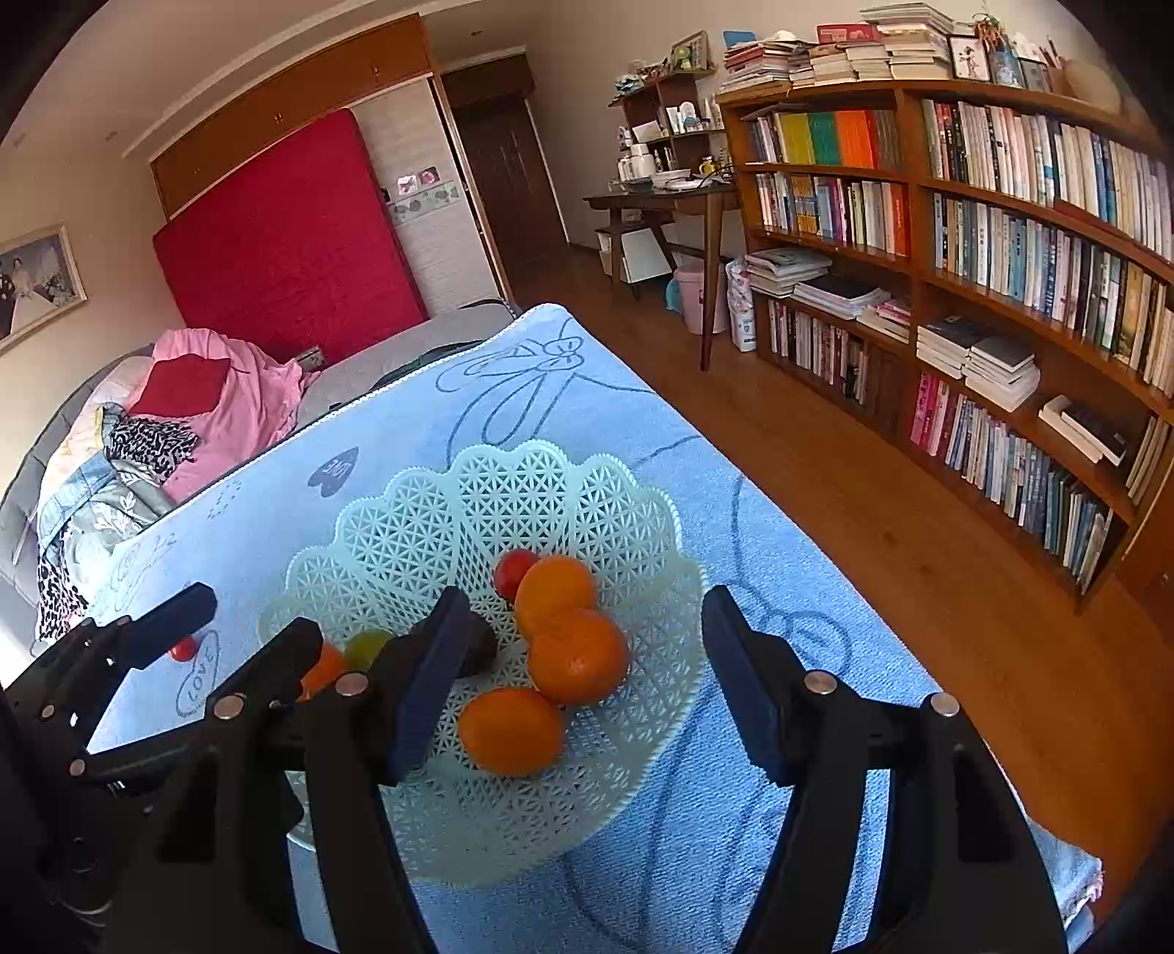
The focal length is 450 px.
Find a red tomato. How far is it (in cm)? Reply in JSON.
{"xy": [511, 568], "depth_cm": 21.8}
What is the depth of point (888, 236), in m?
0.94
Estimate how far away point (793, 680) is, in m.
0.07
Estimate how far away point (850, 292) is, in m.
1.22
